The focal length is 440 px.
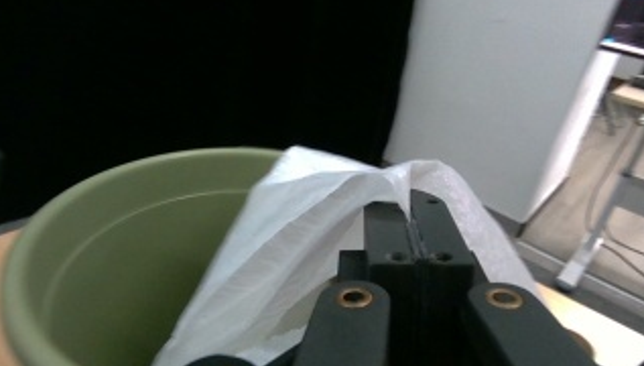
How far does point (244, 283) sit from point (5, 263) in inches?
4.79

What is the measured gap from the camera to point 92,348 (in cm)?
25.7

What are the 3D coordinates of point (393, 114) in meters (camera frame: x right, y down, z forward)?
(0.331, -0.312, 2.026)

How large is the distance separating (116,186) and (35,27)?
112.7cm

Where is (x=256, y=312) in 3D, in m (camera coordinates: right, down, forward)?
(-0.020, 0.040, 0.138)

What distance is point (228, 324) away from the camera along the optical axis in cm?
14.0

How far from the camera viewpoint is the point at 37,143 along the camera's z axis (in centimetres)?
127.5

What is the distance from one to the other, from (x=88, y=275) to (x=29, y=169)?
1.23 m

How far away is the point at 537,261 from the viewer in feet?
5.51

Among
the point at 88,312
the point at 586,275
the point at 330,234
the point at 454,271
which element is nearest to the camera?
the point at 454,271

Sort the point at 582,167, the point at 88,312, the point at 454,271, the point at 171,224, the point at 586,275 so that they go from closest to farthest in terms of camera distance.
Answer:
the point at 454,271
the point at 88,312
the point at 171,224
the point at 586,275
the point at 582,167

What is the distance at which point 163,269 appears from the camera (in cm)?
31.3

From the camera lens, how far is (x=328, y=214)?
0.13 m

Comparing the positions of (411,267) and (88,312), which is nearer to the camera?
(411,267)

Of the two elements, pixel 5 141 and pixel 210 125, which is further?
pixel 210 125

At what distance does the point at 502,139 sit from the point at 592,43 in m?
0.47

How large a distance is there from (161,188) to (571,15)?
5.527 ft

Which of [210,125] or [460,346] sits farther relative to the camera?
[210,125]

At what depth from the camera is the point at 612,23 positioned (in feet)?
4.88

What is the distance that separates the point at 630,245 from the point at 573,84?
86.2cm

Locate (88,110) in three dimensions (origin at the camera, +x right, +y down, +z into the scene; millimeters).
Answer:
(-667, -205, 1338)

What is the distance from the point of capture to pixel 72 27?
1.22m

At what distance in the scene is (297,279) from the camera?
0.446 ft
